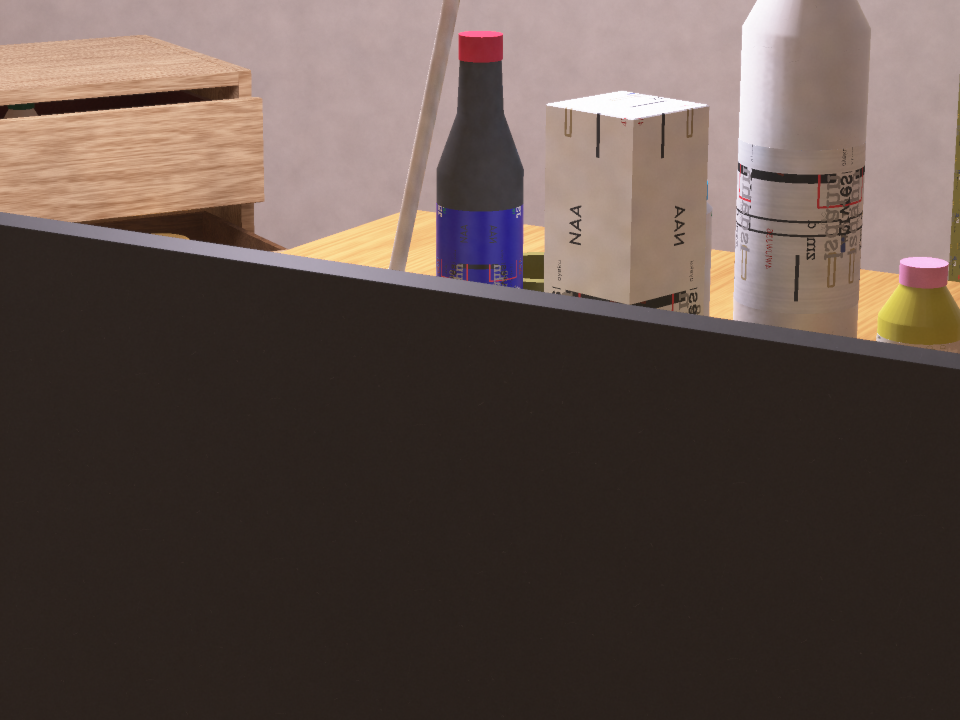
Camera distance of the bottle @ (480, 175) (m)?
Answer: 1.71 m
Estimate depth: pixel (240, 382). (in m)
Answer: 1.07 m
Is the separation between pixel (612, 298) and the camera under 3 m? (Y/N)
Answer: Y
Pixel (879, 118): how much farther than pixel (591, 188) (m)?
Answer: 2.26 m
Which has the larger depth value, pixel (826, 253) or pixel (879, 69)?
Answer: pixel (879, 69)
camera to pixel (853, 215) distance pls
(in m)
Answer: 1.76 m
